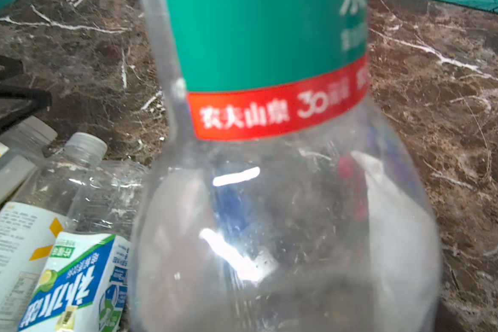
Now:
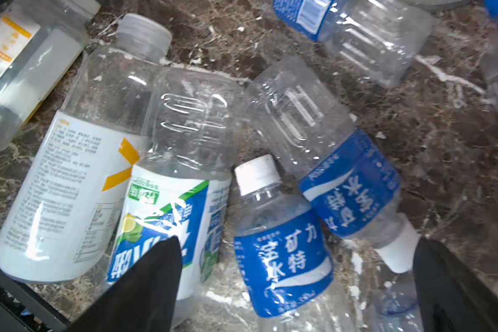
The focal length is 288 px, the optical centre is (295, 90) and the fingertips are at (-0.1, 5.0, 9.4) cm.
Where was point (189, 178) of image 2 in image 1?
[100, 233]
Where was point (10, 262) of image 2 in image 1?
out of view
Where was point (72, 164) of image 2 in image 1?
[9, 237]
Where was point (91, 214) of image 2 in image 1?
[15, 281]
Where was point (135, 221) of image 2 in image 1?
[51, 274]
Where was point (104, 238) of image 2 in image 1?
[21, 308]
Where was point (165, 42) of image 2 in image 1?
[102, 151]
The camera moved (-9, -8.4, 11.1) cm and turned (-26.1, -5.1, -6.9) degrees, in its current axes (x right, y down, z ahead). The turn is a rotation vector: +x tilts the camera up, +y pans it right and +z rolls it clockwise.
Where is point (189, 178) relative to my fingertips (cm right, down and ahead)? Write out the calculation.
In image 1: (100, 233)
Lens distortion: small
Without the rotation = (100, 233) rotated by (26.1, 5.1, 6.9) degrees = (144, 69)
Shift in y = 69 - 178 = -109 px
Pixels from centre = 69 - 90 = -21 px
Depth = (focal length × move down - pixels from centre × move ahead) / shift = (288 × (-8.4) - (-21) × 11.1) / (-109) = (-2419.2 - (-233.1)) / (-109) = -2186.1 / (-109) = 20.1 cm
Right of the camera ≈ -7.4 cm
Down from the camera ≈ 5.7 cm
From the fingertips = (right, down, depth) - fingertips = (-7.4, 5.7, 20.1) - (-0.1, 5.0, 9.4) = (-7.3, 0.7, 10.7) cm
Between the fingers? no
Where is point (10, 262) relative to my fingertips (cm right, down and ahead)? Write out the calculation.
In image 1: out of view, so can't triangulate
Depth ≈ 18.6 cm
Right of the camera ≈ -18.6 cm
Down from the camera ≈ 10.4 cm
From the fingertips = (right, down, depth) - fingertips = (-18.6, 10.4, 18.6) - (-0.1, 5.0, 9.4) = (-18.5, 5.4, 9.2) cm
Between the fingers? no
